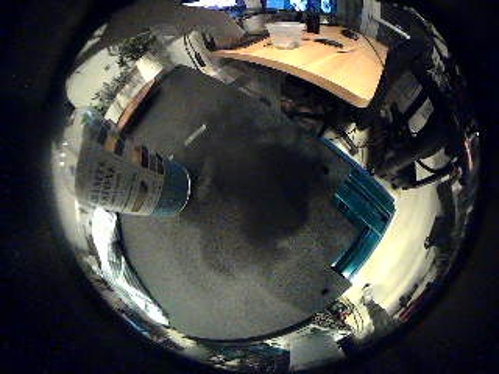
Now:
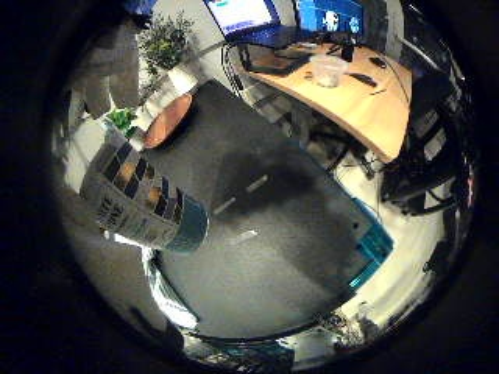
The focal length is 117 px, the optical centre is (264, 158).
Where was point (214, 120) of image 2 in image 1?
[171, 94]
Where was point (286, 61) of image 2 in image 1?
[248, 37]
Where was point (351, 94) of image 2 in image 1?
[313, 52]
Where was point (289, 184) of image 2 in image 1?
[230, 127]
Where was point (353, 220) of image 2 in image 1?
[321, 161]
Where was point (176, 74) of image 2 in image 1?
[144, 63]
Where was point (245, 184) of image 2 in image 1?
[186, 138]
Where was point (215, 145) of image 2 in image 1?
[168, 113]
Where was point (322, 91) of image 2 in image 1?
[280, 52]
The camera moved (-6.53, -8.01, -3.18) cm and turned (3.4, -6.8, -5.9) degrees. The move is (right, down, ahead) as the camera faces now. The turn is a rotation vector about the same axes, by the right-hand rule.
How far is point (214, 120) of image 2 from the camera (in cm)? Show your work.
In image 1: (171, 94)
Lens distortion: too large to triangulate
Estimated depth: about 31.9 cm
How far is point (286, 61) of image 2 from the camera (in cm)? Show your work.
In image 1: (248, 37)
Lens distortion: too large to triangulate
Estimated depth: about 43.9 cm
